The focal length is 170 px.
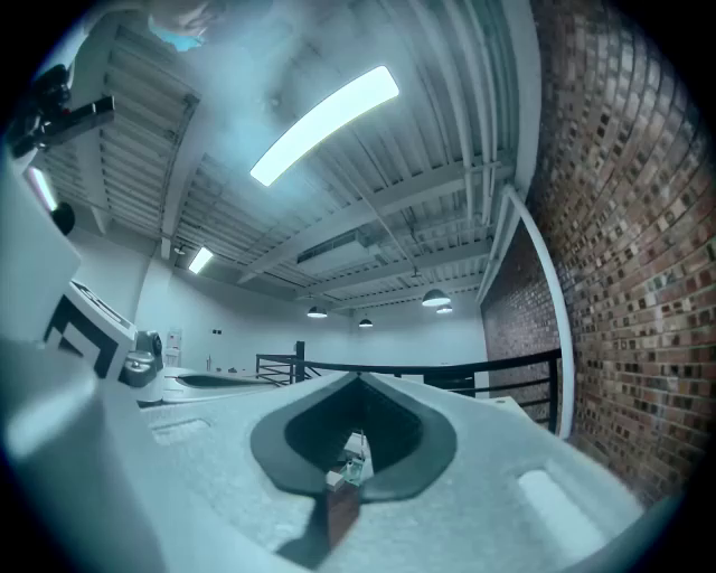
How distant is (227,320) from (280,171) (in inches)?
159.02

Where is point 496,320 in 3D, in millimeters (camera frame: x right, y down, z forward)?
(3293, 792, 3424)

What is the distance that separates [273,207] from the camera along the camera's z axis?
2.118 meters

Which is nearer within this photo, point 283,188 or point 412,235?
point 283,188

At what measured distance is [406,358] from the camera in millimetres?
5714

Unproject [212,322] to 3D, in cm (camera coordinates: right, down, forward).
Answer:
(-354.5, 83.3, 323.3)

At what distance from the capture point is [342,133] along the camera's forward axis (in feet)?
4.274

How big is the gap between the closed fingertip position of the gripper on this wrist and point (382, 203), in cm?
206.3

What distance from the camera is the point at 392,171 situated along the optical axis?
1.730m

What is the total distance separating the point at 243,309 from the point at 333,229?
347.1 cm

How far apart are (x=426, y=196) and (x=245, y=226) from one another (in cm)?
276.3

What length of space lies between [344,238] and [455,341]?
5.070m

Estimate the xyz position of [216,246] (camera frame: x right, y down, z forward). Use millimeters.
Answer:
(-2965, -851, 2813)

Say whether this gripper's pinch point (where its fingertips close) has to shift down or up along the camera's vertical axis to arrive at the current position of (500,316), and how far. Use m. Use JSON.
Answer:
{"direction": "down", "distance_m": 0.554}

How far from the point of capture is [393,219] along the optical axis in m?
2.484

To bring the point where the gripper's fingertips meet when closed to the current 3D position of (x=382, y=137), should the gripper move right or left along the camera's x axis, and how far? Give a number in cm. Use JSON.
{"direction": "right", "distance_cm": 21.7}

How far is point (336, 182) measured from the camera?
1834 millimetres

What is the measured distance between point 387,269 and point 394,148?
8.571 feet

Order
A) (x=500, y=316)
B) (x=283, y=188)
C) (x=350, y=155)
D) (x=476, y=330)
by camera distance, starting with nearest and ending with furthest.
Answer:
(x=350, y=155) < (x=283, y=188) < (x=500, y=316) < (x=476, y=330)

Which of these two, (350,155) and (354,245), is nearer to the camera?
(350,155)

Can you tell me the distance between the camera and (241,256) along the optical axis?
3285mm

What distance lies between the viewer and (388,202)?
181.4cm

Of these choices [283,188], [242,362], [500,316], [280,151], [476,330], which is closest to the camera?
[280,151]

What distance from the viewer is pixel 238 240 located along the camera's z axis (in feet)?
8.936

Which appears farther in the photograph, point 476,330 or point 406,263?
point 476,330

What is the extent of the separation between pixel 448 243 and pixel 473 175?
1.844 meters

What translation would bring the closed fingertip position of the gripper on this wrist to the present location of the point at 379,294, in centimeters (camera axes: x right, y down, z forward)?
(66.9, 18.3, 563.3)
